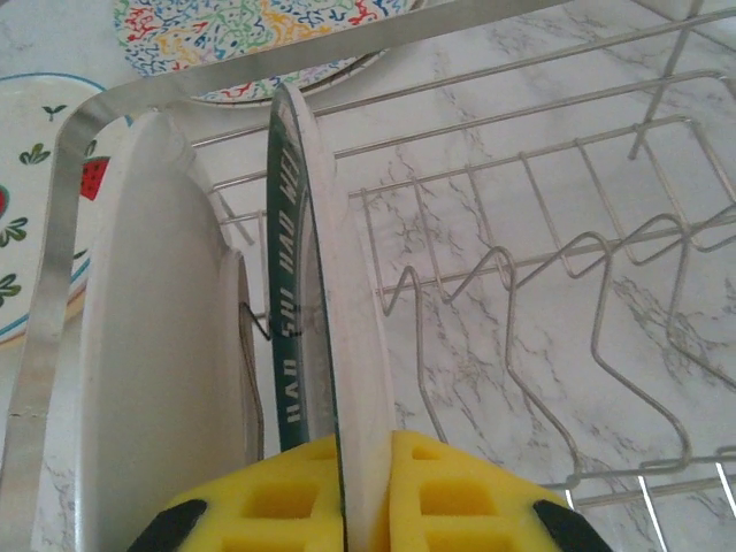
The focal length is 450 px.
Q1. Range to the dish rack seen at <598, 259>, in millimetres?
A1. approx. 244 millimetres

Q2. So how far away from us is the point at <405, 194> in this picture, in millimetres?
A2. approx. 278 millimetres

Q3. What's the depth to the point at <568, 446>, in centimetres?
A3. approx. 21.5 centimetres

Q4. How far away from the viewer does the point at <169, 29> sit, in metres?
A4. approx. 0.352 metres

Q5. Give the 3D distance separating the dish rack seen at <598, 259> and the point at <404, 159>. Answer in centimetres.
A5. approx. 12.8 centimetres

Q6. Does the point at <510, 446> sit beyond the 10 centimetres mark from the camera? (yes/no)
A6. yes

